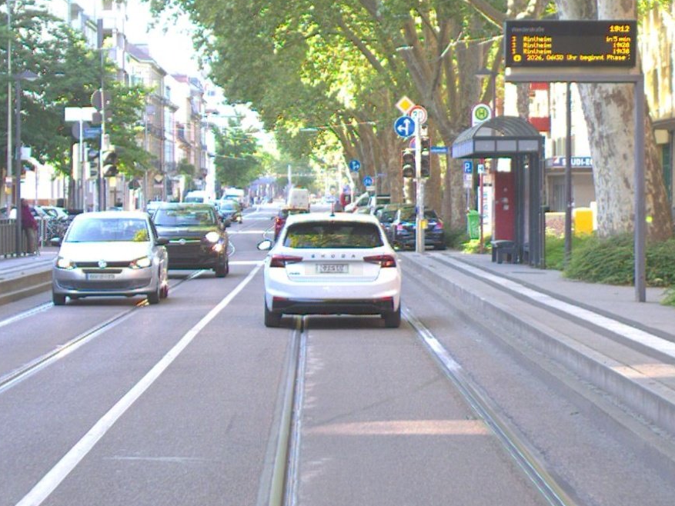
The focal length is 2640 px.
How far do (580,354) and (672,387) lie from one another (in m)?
5.69

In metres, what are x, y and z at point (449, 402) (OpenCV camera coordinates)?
(0.87, 1.15, 20.47)

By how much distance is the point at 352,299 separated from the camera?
1254 inches

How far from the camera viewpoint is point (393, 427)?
59.8 feet

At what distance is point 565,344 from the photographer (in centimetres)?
2443

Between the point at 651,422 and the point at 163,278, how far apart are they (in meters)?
25.0

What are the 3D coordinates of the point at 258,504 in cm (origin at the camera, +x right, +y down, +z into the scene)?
(-41, 128, 1358)

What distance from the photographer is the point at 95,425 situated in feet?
59.5

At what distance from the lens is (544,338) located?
26.6 meters

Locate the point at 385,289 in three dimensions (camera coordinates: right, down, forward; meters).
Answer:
(0.58, 0.44, 31.89)

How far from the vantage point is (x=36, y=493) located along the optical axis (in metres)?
13.8

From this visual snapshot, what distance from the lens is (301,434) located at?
1773 cm

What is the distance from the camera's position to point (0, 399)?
20.9 metres

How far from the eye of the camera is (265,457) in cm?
1609
